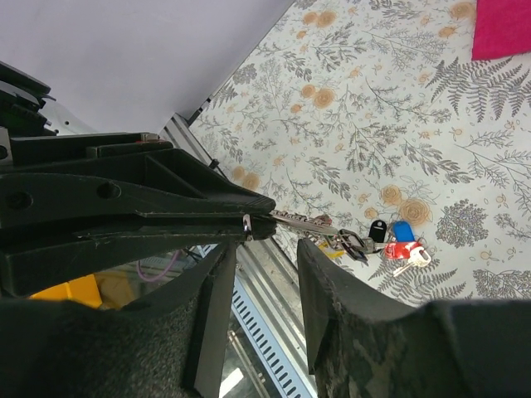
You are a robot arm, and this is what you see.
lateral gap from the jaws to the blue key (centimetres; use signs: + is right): 18.3
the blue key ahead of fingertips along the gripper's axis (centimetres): 17.4
